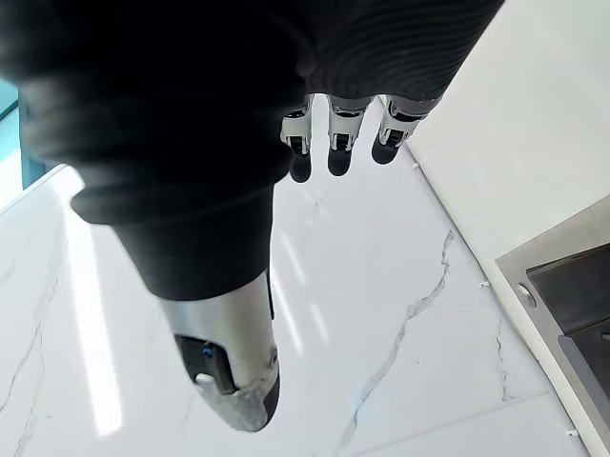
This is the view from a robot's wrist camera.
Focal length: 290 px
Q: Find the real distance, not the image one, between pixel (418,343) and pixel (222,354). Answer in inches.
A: 16.7 in.
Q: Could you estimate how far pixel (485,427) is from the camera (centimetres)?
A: 37.6 cm.
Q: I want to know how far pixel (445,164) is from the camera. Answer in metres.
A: 0.390 m.
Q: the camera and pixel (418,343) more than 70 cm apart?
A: No.
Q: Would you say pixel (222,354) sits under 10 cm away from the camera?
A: Yes.
